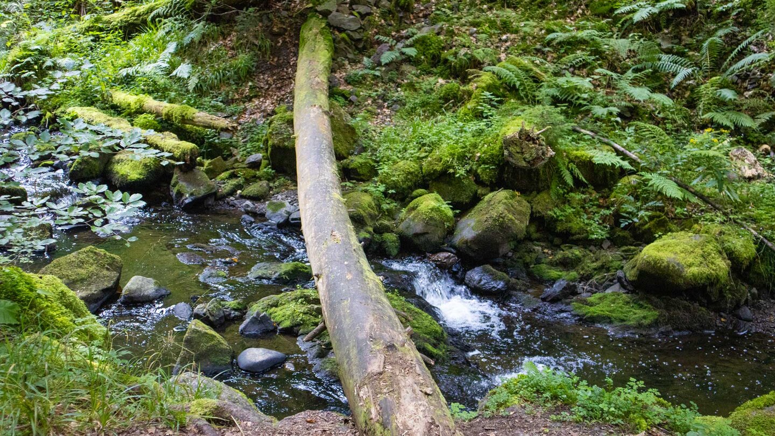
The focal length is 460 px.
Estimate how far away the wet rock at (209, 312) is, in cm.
471.5
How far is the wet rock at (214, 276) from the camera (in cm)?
560.2
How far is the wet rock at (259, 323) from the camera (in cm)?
462.9
